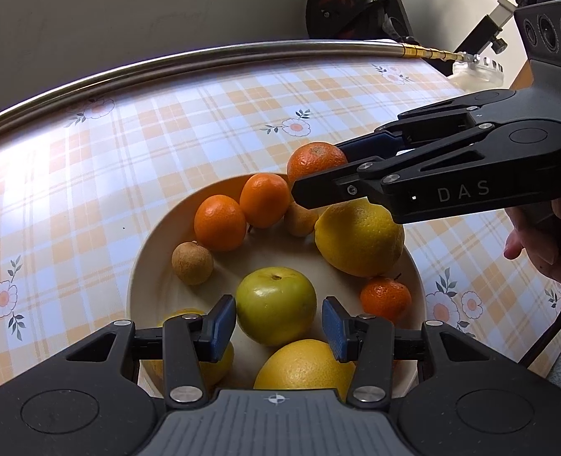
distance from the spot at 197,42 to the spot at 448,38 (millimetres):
1096
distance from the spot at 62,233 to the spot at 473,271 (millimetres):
362
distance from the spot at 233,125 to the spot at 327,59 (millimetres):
229
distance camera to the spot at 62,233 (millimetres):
207
